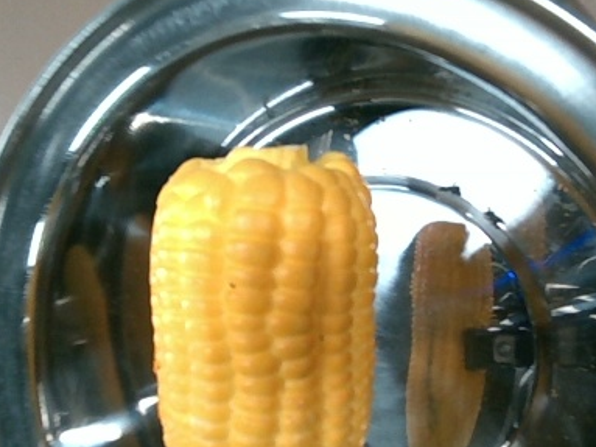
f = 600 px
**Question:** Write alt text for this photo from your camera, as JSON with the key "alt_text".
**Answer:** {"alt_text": "A yellow ear of corn above a shiny round metal dish that shows its reflection."}

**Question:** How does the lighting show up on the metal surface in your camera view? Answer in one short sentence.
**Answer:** The light makes bright, glaring highlights on the shiny metal.

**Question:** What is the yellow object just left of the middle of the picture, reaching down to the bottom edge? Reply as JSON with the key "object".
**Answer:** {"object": "corn on the cob"}

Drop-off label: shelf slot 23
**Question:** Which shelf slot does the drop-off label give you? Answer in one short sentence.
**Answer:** The label gives shelf slot 23.

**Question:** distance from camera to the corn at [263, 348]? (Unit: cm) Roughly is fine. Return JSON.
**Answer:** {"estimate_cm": 11}

